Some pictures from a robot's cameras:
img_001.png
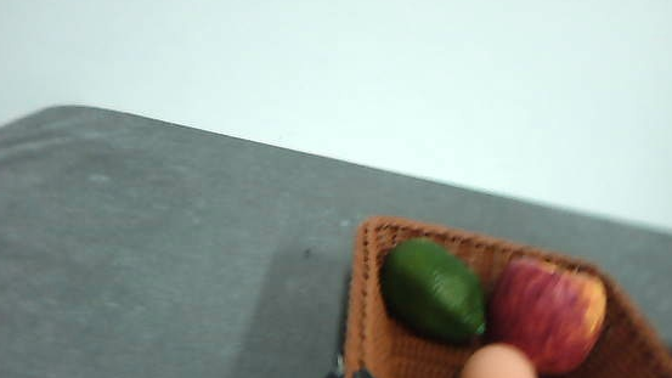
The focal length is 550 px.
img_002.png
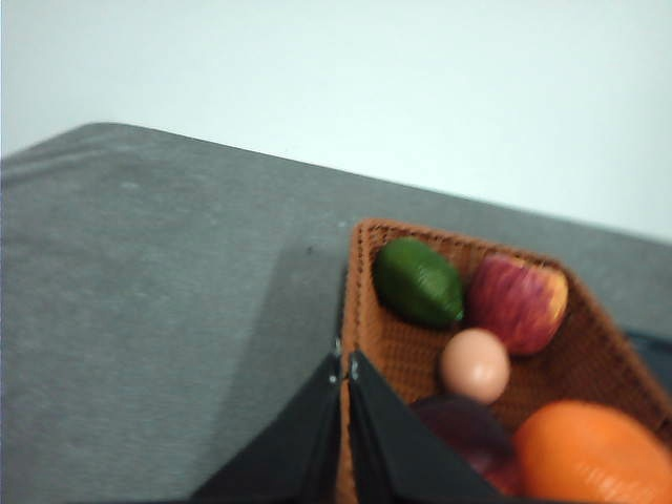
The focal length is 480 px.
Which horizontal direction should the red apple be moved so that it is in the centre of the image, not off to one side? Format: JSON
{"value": "left"}
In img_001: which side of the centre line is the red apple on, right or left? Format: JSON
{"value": "right"}
